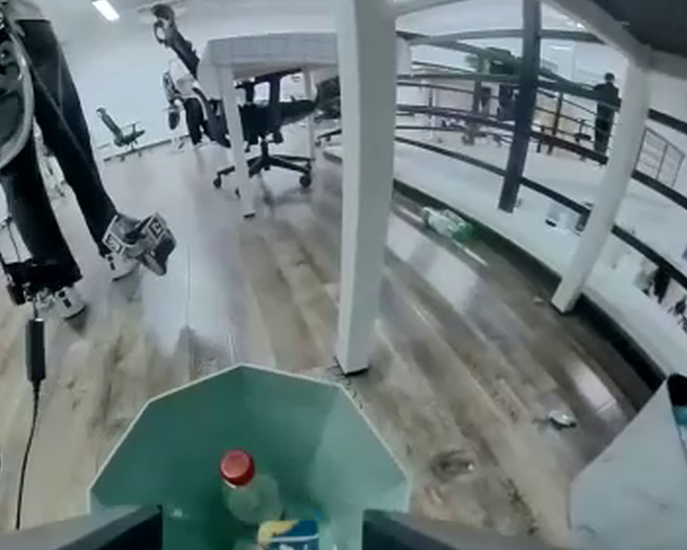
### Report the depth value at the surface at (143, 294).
It's about 811 mm away.

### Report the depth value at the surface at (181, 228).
It's about 1256 mm away.

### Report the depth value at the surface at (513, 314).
It's about 785 mm away.

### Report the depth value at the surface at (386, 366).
It's about 605 mm away.

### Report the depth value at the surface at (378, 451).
It's about 188 mm away.

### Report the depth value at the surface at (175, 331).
It's about 666 mm away.

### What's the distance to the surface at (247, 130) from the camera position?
Around 1582 mm.

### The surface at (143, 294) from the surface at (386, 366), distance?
They're about 760 mm apart.

